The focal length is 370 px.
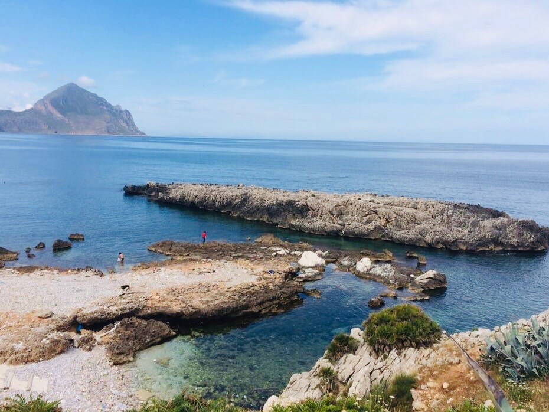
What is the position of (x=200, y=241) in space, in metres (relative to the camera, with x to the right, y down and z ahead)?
(-10.33, 4.98, 52.19)

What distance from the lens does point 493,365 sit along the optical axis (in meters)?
15.5

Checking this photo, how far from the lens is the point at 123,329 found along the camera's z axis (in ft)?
86.4

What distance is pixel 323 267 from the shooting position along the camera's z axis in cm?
4209

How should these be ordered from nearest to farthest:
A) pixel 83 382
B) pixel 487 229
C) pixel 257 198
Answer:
pixel 83 382 < pixel 487 229 < pixel 257 198

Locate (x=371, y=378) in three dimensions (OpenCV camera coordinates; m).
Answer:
(4.50, 7.98, 17.36)

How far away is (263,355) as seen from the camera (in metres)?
25.1

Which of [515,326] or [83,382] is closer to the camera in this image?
[515,326]

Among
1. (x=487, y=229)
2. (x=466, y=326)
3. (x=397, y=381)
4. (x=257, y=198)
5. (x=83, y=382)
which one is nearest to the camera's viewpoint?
(x=397, y=381)

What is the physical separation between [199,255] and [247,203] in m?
25.3

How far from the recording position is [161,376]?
73.6 ft

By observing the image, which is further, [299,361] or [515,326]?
[299,361]

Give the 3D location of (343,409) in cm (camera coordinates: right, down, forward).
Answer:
(262, 773, 1424)

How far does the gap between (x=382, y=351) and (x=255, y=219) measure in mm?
47849

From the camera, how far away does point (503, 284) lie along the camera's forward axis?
129ft

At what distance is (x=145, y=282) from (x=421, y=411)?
26.4 m

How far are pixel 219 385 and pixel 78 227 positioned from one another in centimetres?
4375

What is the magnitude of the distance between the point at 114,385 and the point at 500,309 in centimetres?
3155

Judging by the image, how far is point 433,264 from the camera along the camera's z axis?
4541 centimetres

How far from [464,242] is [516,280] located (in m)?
11.3

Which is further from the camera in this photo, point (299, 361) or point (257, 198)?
point (257, 198)

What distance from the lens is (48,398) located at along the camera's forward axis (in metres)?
19.6

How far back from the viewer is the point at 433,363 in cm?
1691
